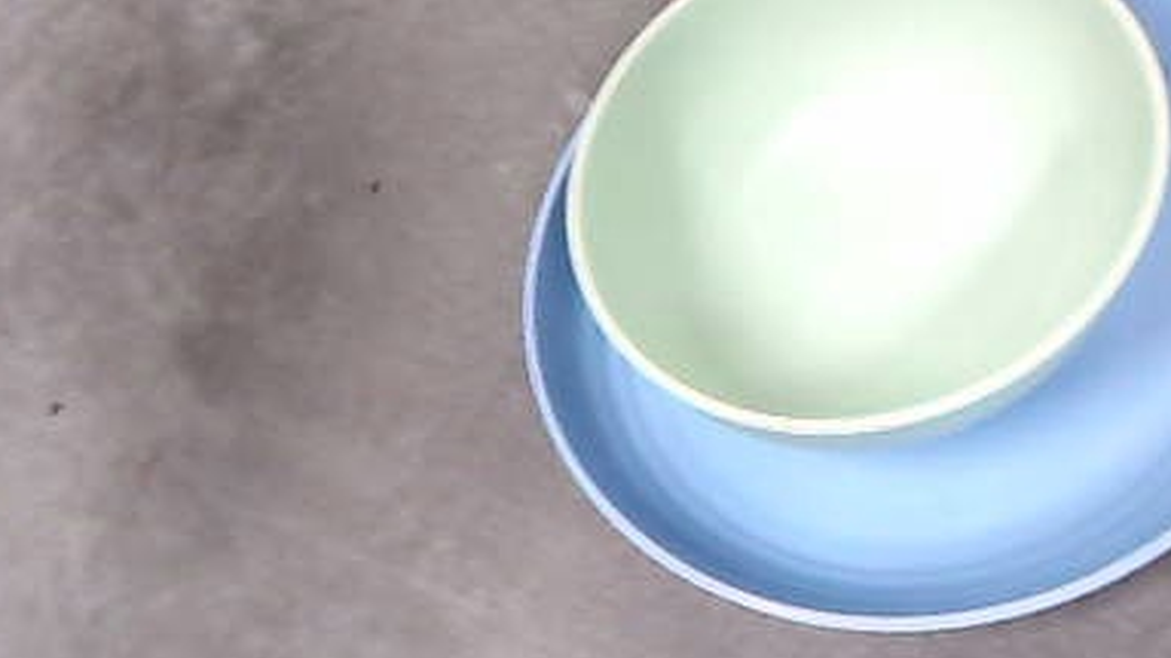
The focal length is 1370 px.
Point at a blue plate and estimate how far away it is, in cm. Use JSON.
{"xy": [1001, 518], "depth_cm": 33.8}
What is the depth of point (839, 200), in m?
0.383
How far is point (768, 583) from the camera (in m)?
0.339
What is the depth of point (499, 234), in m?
0.413
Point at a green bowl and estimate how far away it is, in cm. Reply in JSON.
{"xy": [872, 166], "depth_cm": 38.4}
